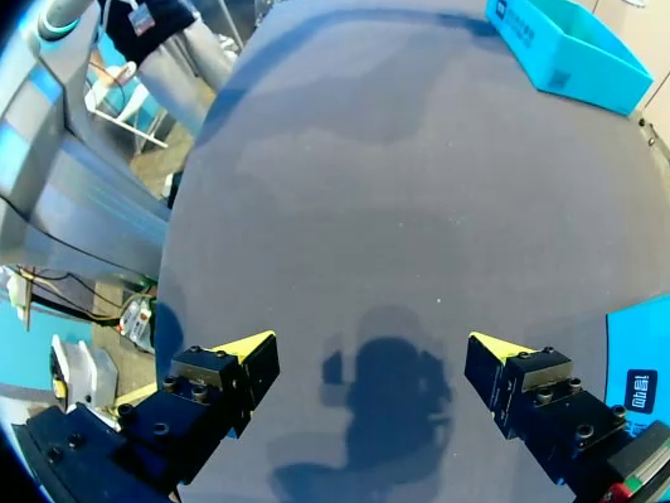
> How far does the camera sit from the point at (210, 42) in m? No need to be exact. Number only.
0.81
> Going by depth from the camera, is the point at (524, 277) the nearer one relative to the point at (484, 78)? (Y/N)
Y
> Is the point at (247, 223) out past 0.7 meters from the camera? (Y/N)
N
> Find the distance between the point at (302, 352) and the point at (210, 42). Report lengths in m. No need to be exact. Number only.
1.28
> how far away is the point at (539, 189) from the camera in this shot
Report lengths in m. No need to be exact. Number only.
0.27
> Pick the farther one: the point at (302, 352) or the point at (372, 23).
point at (372, 23)
